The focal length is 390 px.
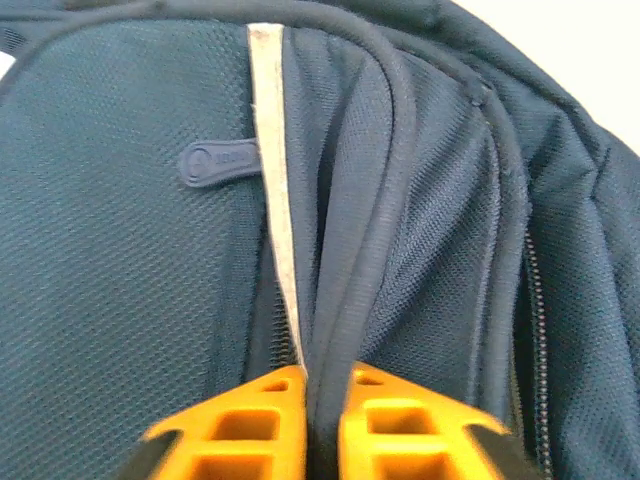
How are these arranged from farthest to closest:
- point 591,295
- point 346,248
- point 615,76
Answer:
1. point 615,76
2. point 591,295
3. point 346,248

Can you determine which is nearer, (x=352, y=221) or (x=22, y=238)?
(x=352, y=221)

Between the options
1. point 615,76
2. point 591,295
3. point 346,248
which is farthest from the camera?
point 615,76

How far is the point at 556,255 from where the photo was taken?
10.6 cm

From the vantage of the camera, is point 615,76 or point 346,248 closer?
point 346,248

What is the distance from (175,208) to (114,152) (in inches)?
1.06

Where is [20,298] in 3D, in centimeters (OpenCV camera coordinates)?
(-7.6, 1.6, 10.0)

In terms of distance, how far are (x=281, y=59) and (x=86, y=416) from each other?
10.4 centimetres

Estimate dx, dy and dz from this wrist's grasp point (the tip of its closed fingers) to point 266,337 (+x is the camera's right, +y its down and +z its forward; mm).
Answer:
(-13, -9, 5)

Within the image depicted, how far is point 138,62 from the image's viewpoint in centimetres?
11.6

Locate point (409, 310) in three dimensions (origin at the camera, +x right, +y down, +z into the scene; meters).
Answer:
(0.023, 0.018, 0.096)

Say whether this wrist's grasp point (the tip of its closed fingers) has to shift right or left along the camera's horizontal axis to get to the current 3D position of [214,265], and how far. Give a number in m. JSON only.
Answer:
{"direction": "left", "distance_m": 0.027}

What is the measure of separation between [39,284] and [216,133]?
0.061 m

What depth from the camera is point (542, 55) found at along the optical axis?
14.9 cm

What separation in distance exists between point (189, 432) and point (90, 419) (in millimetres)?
48

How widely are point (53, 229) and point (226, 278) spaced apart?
1.98 inches

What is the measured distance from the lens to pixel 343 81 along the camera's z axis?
0.099 meters

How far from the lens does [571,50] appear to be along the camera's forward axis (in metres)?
0.146

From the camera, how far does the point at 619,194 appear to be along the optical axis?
0.107 meters

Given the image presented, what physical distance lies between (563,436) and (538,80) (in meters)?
0.099

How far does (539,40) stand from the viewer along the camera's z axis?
15.1 cm

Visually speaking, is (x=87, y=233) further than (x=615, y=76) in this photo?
No

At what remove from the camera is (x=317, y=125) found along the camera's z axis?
10.0 cm

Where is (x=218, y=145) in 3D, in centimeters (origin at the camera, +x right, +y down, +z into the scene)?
(-2.7, -2.5, 10.6)

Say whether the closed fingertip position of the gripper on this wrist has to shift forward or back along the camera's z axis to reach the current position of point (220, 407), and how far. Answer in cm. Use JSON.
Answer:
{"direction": "back", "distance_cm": 2.4}

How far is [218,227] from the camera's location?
0.103 m

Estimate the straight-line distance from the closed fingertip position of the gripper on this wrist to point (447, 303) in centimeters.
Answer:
3.6
